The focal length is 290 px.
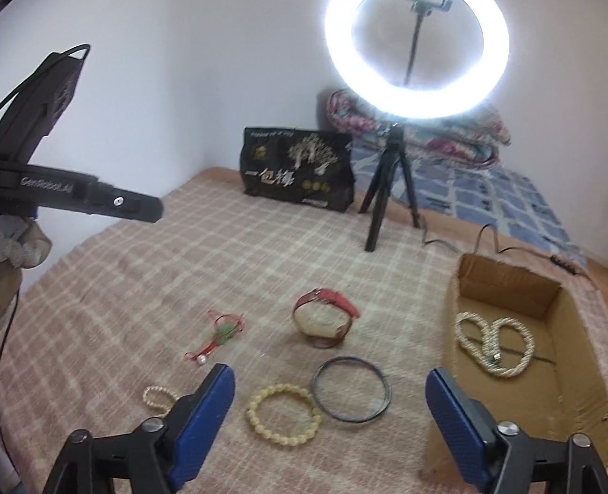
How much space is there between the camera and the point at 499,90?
1093 millimetres

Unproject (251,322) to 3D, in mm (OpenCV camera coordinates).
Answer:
(-58, 80, 303)

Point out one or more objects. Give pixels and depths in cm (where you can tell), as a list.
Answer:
- thick pearl necklace [495, 345]
- cream bead bracelet [283, 415]
- red watch [324, 319]: 30.9 cm
- pendant [221, 333]: 28.7 cm
- cardboard box [579, 413]
- dark bangle [352, 395]

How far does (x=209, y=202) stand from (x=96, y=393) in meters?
0.435

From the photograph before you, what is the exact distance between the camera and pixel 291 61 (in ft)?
2.912

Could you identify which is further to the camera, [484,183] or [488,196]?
[484,183]

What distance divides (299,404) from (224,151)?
72.9 cm

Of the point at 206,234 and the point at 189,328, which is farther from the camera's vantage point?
the point at 206,234

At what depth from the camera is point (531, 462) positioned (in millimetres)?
39

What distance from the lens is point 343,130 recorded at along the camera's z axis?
115.1cm

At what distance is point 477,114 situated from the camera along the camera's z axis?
843 millimetres

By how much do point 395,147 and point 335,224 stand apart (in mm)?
169

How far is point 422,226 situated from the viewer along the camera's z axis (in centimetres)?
50.6

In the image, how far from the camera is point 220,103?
2.296 feet

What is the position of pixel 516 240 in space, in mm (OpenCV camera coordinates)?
(443, -31, 490)

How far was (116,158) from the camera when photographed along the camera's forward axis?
0.492 metres

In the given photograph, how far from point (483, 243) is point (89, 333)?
2.115 ft

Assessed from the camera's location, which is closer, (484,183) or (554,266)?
(554,266)
